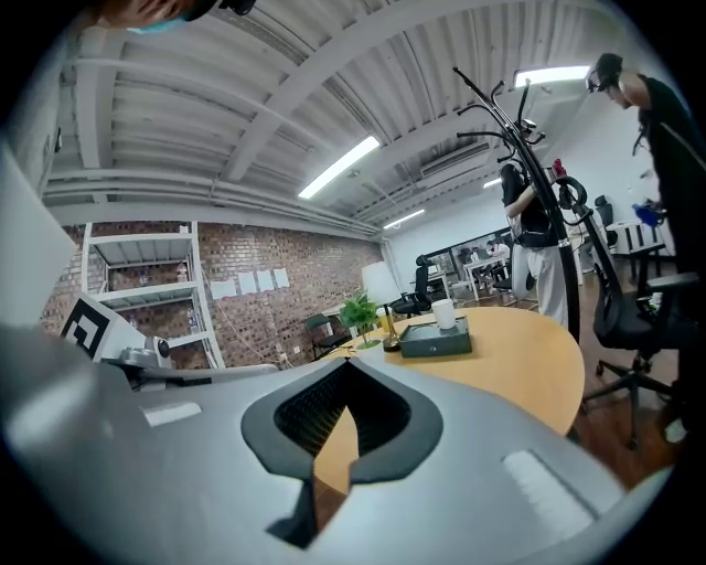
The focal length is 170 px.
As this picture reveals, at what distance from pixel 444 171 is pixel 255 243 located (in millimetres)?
3424

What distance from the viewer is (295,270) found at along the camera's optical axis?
273.1cm

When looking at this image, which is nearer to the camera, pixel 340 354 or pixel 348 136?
pixel 340 354

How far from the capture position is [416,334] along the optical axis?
0.58 metres

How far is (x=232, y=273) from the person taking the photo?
1897 mm

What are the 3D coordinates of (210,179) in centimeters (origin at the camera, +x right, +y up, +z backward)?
(-150.7, 107.7, -133.9)

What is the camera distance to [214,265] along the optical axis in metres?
1.73

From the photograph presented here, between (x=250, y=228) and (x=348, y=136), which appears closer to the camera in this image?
(x=348, y=136)

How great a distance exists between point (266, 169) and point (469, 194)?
4.78m

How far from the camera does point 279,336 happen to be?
221.9 cm

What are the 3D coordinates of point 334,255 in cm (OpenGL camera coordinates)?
(-34.5, 53.1, -369.3)

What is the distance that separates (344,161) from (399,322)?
1.66 metres

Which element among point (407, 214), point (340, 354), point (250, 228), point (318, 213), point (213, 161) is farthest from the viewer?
point (407, 214)

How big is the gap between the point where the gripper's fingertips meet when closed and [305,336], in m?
2.68

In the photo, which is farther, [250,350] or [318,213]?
[318,213]

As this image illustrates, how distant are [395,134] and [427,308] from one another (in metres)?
2.61

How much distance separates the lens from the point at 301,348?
7.987ft

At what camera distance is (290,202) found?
7.721 feet

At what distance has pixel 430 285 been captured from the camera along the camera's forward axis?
4.56 m

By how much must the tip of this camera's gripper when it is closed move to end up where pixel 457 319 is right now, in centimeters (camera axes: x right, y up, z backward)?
(41.3, -9.9, -46.4)

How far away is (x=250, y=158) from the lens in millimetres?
1407

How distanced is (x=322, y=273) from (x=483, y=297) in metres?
3.37

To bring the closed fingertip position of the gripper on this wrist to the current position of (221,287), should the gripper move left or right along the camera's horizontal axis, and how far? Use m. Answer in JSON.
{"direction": "left", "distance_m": 1.551}

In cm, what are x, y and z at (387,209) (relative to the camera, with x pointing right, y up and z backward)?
(89.3, 168.2, -381.0)

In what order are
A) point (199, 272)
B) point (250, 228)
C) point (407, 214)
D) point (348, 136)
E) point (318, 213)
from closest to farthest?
point (199, 272) → point (348, 136) → point (250, 228) → point (318, 213) → point (407, 214)

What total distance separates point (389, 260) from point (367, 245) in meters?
0.86

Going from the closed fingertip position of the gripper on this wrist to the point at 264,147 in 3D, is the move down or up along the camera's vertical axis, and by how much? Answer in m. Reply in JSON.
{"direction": "up", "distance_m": 1.647}
